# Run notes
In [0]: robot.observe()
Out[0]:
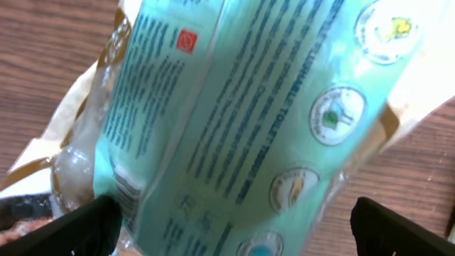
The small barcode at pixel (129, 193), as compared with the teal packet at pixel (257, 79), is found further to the left in the image.
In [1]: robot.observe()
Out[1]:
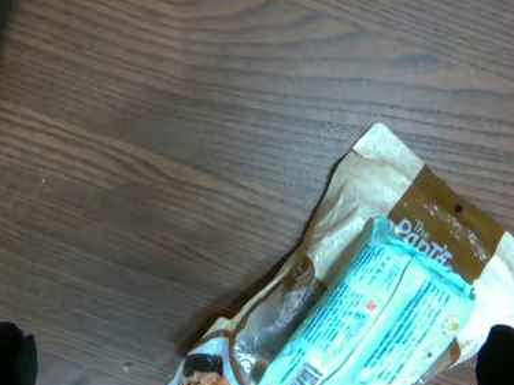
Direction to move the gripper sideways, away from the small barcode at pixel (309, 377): left.
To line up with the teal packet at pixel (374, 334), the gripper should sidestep right.
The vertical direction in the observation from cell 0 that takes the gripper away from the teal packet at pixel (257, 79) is down.
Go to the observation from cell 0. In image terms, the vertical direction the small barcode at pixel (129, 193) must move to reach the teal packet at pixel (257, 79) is up.
